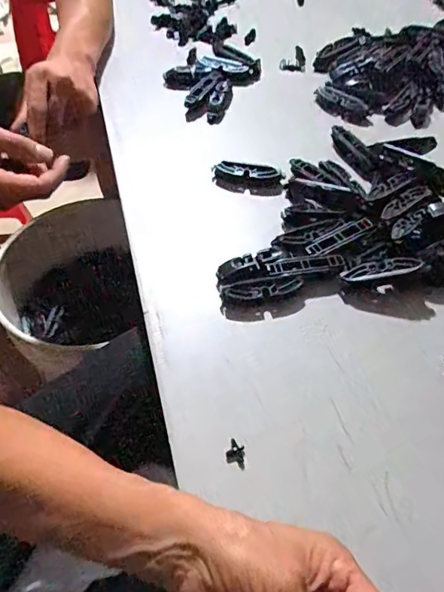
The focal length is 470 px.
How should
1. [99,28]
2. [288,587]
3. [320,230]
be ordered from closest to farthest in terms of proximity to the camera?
[288,587]
[320,230]
[99,28]

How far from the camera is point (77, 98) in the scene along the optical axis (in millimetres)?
575

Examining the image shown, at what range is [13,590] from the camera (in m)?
0.424

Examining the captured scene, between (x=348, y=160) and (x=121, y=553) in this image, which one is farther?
(x=348, y=160)

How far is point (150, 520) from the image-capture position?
278 millimetres

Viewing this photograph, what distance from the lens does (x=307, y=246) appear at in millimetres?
467

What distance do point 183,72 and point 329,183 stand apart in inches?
11.88

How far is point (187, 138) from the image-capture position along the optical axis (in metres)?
0.606

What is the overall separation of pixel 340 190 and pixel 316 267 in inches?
4.16

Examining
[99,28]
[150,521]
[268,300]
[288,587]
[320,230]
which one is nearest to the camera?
[288,587]

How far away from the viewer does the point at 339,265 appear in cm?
45.5

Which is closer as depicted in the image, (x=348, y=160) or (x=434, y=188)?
(x=434, y=188)

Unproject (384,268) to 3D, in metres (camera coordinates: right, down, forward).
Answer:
(0.151, -0.026, 0.440)

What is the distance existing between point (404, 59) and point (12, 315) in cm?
70.1

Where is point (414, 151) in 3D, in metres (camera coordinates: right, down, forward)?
(0.213, -0.160, 0.525)

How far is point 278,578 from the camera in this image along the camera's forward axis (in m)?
0.244

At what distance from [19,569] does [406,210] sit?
49.6 cm

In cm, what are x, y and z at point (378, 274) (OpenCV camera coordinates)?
(14.5, -2.0, 44.1)

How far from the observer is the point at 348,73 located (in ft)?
2.179

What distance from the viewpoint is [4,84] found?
90.2 centimetres

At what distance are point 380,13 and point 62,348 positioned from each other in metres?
0.842

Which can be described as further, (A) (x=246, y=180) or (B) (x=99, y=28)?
(B) (x=99, y=28)

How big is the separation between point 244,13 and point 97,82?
1.029 ft
